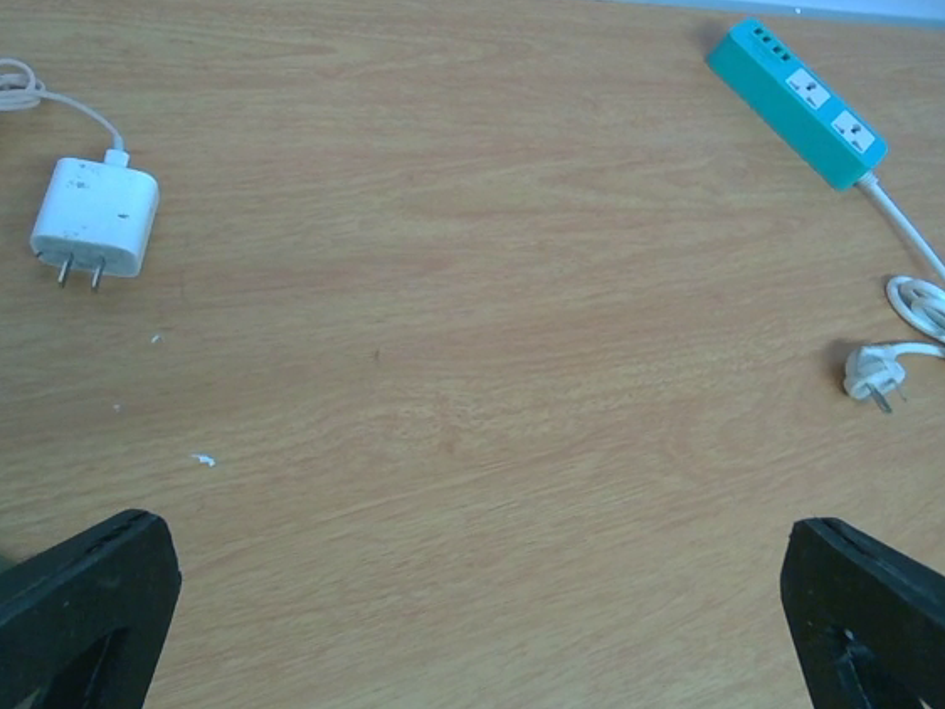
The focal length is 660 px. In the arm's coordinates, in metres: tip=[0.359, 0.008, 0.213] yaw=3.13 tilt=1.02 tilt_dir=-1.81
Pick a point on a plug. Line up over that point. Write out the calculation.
Plug: pixel (98, 212)
Going straight down, the gripper lands at: (307, 640)
Gap right in the picture ≈ -0.117 m
Gap up in the picture ≈ 0.161 m
Picture right, in the arm's axes = (cos(yaw), sin(yaw)) = (cos(3.13), sin(3.13)) = (-1.000, 0.012)
Picture up, in the arm's axes = (-sin(yaw), cos(yaw)) = (-0.012, -1.000)
Move = gap right × picture right + gap up × picture up = -0.117 × (-1.000, 0.012) + 0.161 × (-0.012, -1.000) = (0.115, -0.162) m
New position = tip + move = (0.359, 0.008) + (0.115, -0.162) = (0.474, -0.154) m
Distance to move = √(0.115² + (-0.162)²) = 0.199 m
Lined up already (within 0.02 m)? 0.199 ≥ 0.02, so no
